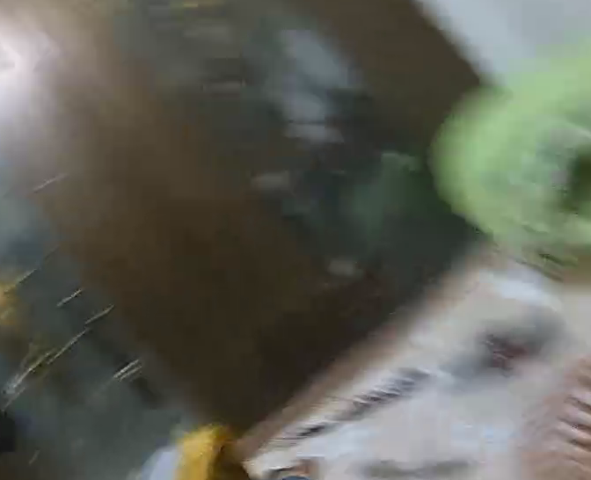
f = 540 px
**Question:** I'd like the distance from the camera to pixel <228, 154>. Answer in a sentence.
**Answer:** The depth of pixel <228, 154> is 117 centimetres.

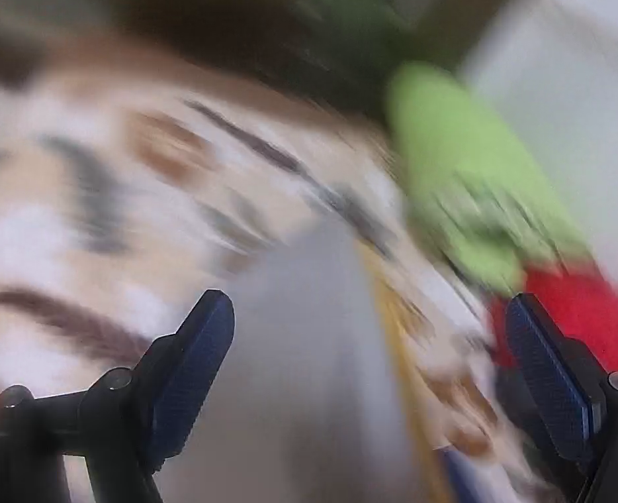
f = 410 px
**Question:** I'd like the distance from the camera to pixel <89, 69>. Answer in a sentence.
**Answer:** The depth of pixel <89, 69> is 49 centimetres.

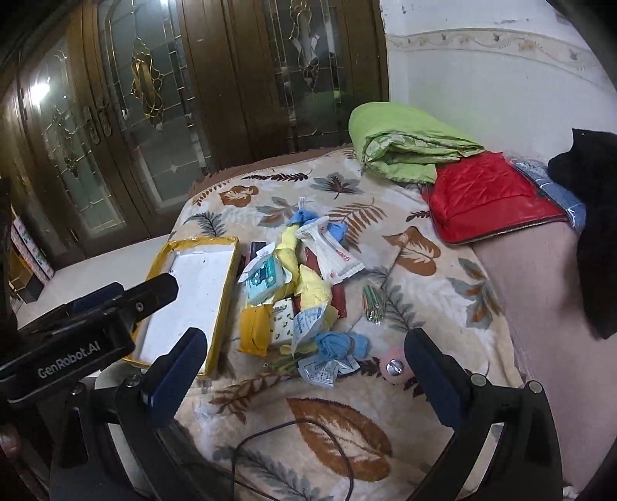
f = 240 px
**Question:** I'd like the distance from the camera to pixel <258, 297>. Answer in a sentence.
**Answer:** The depth of pixel <258, 297> is 36 centimetres.

